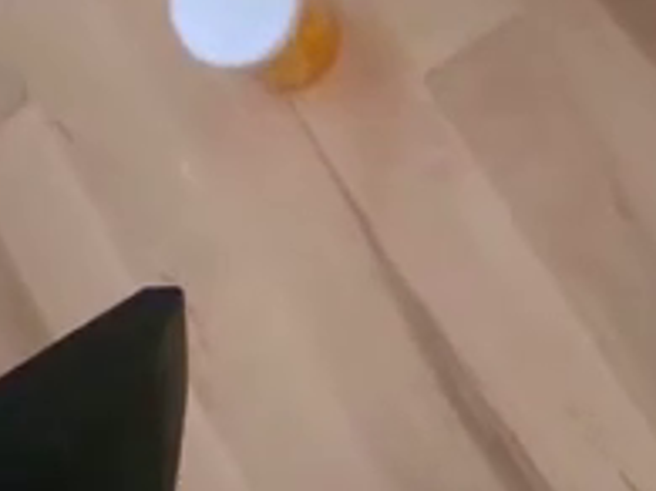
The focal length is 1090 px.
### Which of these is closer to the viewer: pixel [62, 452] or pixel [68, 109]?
Pixel [62, 452], it seems.

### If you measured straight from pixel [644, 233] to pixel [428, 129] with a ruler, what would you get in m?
Around 0.086 m, point to point.

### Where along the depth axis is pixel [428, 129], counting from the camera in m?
Its depth is about 0.405 m.

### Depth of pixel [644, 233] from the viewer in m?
Close to 0.384 m.

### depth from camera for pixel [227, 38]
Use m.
Somewhere near 0.356 m.

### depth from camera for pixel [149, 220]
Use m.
Close to 0.434 m.

